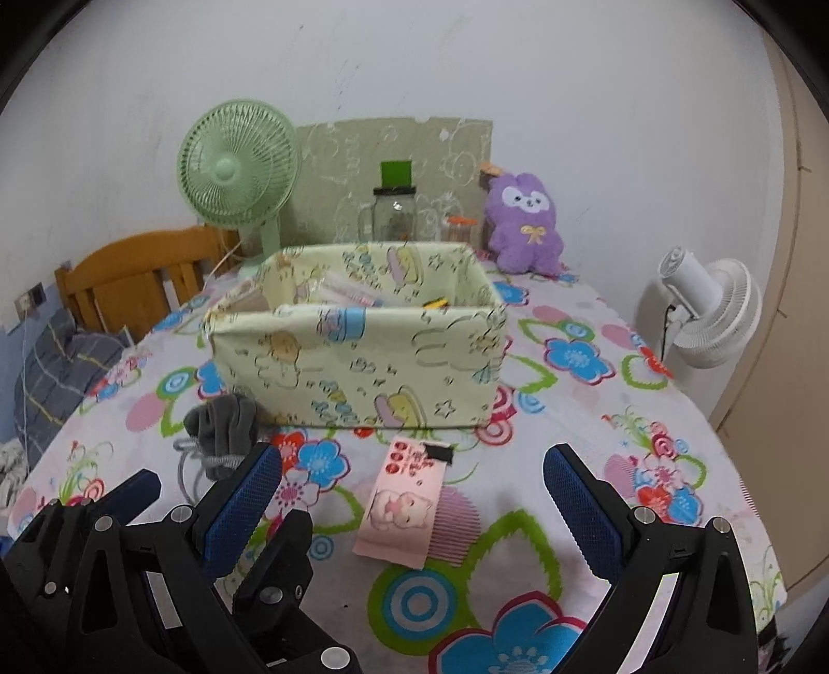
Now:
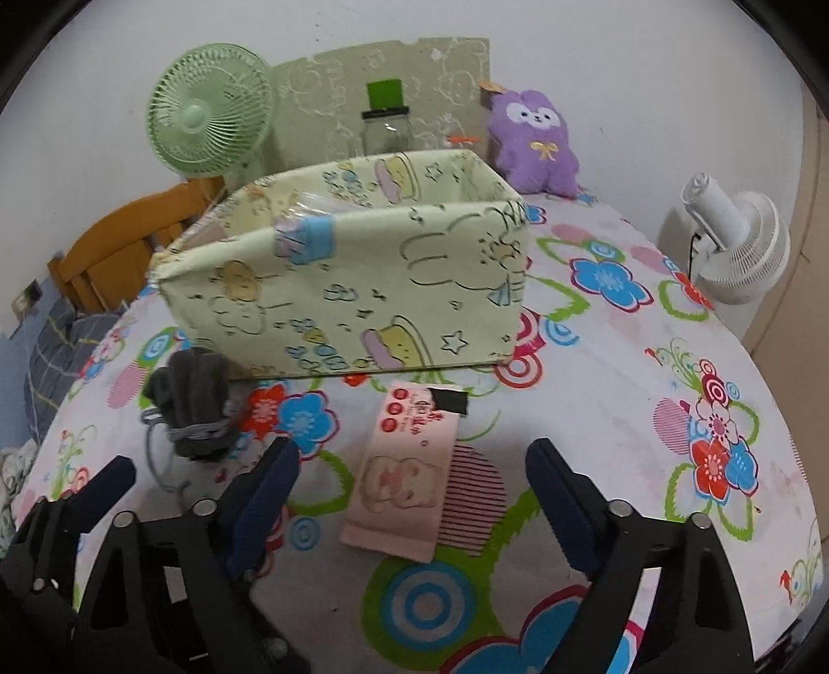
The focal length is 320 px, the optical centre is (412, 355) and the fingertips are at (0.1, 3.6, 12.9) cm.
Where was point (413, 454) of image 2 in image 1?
[410, 490]
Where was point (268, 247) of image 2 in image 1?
[312, 325]
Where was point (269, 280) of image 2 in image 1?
[308, 349]
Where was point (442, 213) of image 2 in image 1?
[444, 315]
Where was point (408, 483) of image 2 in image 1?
[406, 510]
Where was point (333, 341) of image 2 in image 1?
[351, 401]
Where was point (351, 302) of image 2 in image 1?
[369, 373]
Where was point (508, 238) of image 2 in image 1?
[491, 334]
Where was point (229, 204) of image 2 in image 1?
[263, 270]
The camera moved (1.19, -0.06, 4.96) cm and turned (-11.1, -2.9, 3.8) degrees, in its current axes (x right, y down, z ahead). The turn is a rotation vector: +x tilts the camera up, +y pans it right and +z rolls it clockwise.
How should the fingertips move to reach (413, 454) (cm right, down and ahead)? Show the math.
Match in image 1: (410, 490)
Lens distortion: too large to triangulate
Estimated depth ≈ 13.9 cm
Right of the camera = (x − centre x) × depth ÷ focal length = (413 − 412) × 13.9 ÷ 320 = 0.0 cm
Down from the camera = (y − centre y) × depth ÷ focal length = (454 − 355) × 13.9 ÷ 320 = 4.3 cm
Offset = (right, down, depth) − fingertips = (0.0, 4.3, 13.9) − (0.1, 3.6, 12.9) = (-0.1, 0.7, 1.0) cm
Between the fingers? maybe
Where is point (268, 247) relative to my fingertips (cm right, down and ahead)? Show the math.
Match in image 1: (312, 325)
Lens distortion: too large to triangulate
Estimated depth ≈ 12.1 cm
Right of the camera ≈ -6.1 cm
Down from the camera ≈ -4.6 cm
Offset = (right, down, depth) − fingertips = (-6.1, -4.6, 12.1) − (0.1, 3.6, 12.9) = (-6.2, -8.2, -0.8) cm
Between the fingers? no
